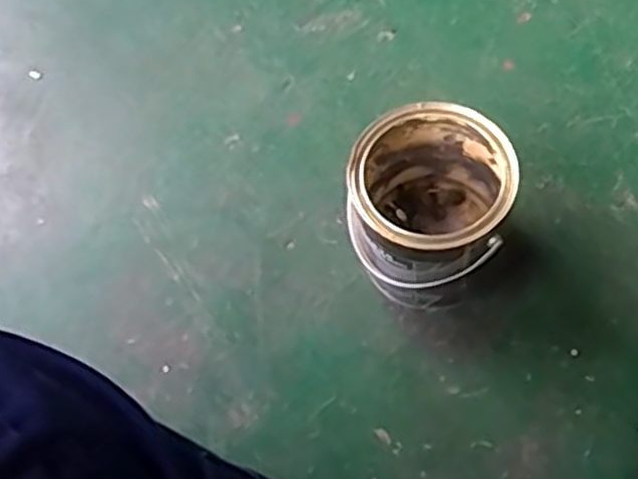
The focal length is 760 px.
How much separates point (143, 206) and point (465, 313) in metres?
0.385

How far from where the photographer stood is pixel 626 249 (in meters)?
0.806

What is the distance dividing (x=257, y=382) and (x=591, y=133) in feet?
1.595

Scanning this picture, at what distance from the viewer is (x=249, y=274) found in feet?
2.773

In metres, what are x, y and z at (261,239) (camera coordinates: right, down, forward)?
(-0.060, -0.001, 0.864)

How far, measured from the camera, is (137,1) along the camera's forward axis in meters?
1.040

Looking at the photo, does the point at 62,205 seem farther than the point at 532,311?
Yes

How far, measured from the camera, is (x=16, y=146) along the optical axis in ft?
3.159

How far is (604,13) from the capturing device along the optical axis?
3.162 ft

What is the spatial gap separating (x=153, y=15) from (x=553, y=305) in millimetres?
635

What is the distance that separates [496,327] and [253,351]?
10.08 inches

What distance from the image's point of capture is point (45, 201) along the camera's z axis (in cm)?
92.9

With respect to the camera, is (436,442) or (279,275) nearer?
(436,442)

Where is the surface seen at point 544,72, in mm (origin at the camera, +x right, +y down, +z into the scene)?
(291, -217, 938)

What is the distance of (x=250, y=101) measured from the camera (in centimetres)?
94.9

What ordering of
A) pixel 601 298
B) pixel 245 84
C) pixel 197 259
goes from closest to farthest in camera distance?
pixel 601 298
pixel 197 259
pixel 245 84

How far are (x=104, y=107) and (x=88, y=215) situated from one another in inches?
5.76

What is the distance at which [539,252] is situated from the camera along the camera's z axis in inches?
32.32

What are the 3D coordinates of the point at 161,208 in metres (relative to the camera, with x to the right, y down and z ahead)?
(-0.173, -0.037, 0.901)

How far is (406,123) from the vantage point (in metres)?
0.772

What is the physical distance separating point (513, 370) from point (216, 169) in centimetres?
41.0

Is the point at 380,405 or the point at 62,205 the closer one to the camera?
the point at 380,405

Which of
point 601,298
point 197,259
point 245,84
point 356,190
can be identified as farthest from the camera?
point 245,84
